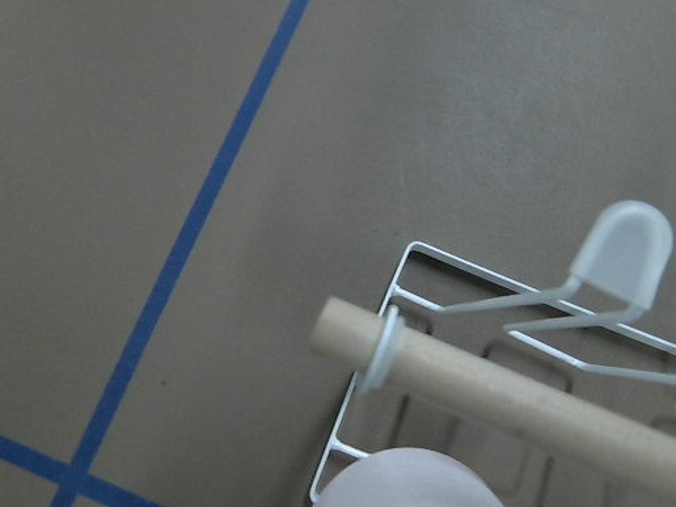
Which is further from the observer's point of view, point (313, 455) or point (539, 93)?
point (539, 93)

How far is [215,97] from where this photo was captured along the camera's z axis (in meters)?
0.336

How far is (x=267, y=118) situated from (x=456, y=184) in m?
0.109

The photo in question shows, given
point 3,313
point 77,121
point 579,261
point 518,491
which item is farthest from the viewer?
point 77,121

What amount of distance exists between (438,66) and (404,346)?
0.243m

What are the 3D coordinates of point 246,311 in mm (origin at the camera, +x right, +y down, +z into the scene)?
(-46, 29, 310)

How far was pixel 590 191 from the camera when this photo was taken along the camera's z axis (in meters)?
0.318

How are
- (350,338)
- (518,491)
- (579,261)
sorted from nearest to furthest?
(350,338)
(579,261)
(518,491)

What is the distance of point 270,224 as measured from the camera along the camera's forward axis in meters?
0.320

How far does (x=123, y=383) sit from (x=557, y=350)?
21.6 cm

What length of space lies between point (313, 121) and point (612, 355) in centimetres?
19.6

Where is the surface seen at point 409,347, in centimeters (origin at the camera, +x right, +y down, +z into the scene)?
(1.5, 2.0, 13.1)

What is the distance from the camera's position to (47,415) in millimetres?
303

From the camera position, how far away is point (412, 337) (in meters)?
0.133

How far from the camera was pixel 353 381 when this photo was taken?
29.5 cm

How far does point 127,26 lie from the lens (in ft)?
1.137

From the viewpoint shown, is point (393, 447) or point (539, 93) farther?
point (539, 93)

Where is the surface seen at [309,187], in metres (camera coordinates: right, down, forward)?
(-0.015, -0.035, 0.323)

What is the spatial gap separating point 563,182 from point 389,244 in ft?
0.324

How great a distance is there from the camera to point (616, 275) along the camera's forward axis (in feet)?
0.497

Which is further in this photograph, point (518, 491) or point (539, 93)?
point (539, 93)

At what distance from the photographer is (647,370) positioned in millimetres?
297
